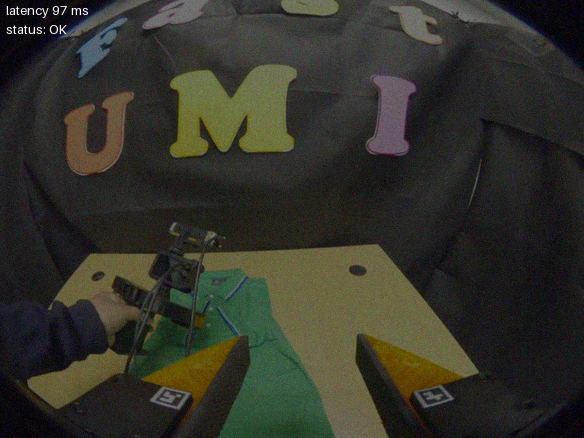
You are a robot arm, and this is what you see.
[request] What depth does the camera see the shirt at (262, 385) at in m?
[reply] 0.307m
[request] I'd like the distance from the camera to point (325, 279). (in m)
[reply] 0.634m
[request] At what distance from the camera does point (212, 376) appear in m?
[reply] 0.084m
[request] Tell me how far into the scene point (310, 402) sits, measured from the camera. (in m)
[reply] 0.274m
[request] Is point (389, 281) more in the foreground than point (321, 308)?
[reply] No
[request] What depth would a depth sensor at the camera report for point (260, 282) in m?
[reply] 0.613m
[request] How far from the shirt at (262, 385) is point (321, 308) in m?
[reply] 0.263m
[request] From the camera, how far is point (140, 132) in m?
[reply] 0.556m
